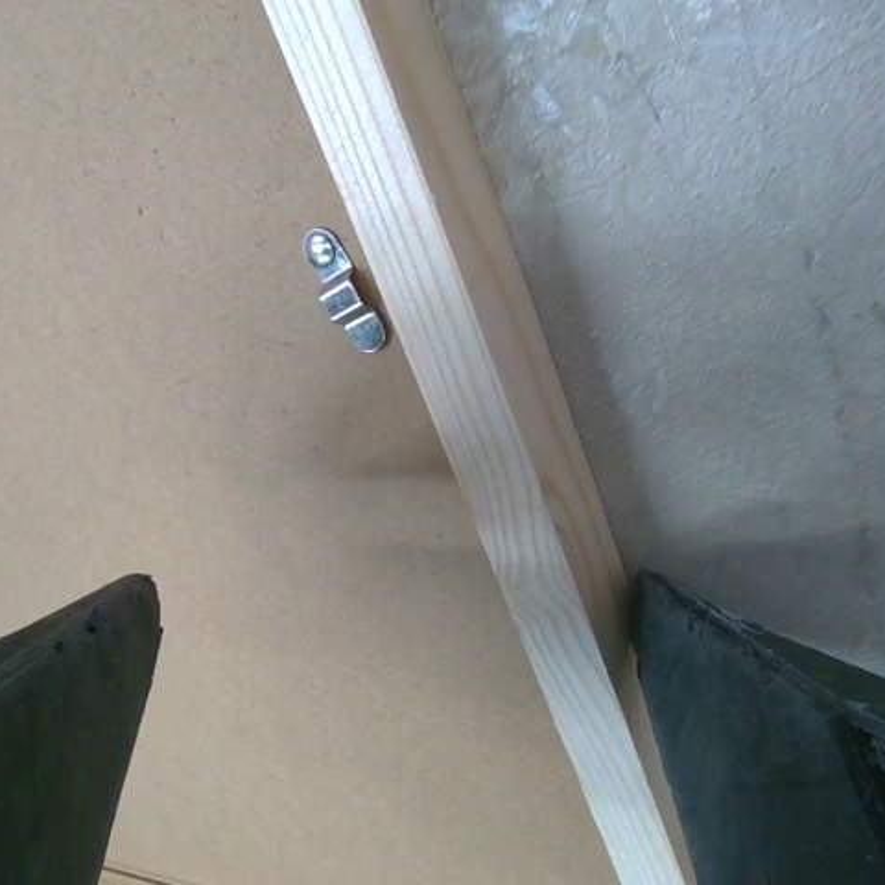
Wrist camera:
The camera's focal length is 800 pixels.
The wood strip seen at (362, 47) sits nine centimetres from the gripper's fingertips.
